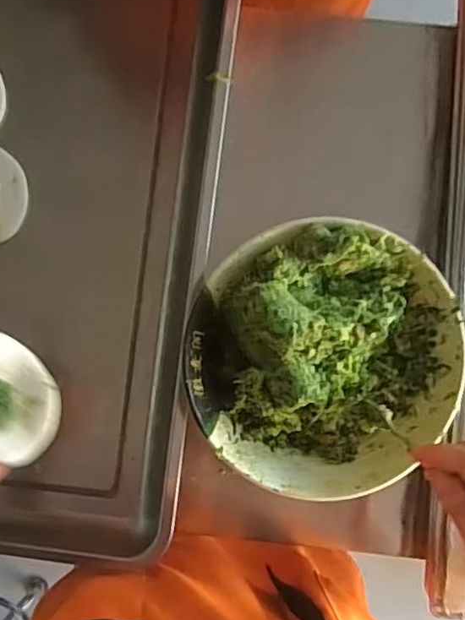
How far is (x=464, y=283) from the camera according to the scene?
1.795 ft

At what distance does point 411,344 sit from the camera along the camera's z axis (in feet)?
1.702

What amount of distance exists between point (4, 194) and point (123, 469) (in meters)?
0.273

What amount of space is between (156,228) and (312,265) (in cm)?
15.4

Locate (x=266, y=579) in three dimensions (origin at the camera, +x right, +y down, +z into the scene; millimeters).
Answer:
(33, 256, 532)

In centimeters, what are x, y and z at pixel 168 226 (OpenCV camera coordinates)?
(-6.1, -7.0, 56.0)

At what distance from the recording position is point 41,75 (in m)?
0.566

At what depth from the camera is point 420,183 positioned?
0.640 m

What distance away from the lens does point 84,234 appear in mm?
567

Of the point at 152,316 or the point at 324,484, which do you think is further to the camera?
the point at 152,316

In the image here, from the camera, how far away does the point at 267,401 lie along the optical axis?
1.587 ft

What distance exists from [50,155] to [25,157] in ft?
0.072

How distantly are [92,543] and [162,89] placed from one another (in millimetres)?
411

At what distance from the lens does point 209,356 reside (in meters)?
0.497

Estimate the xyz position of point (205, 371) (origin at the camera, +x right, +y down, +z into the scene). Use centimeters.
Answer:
(-2.3, 5.4, 49.4)

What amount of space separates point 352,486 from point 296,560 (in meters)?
0.144

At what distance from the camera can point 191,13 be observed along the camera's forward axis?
0.573m

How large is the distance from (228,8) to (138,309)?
0.825 ft

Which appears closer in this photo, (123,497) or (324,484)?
(324,484)

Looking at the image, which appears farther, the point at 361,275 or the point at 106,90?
the point at 106,90

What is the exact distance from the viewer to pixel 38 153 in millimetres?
556
